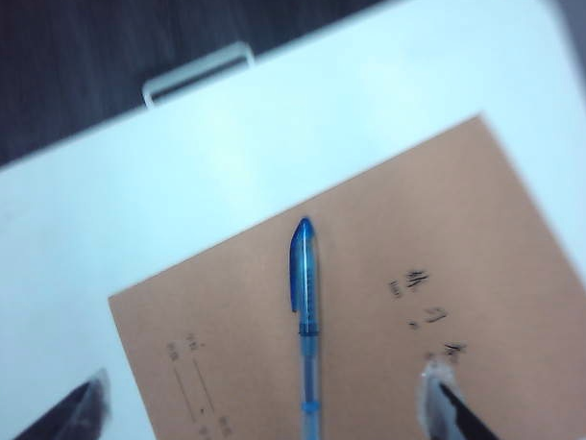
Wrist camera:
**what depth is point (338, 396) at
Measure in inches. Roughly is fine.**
10 in

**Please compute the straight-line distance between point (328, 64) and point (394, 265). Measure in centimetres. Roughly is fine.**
14 cm

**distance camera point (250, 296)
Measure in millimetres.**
267 mm

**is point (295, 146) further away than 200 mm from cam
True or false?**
true

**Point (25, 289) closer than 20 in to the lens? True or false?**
true

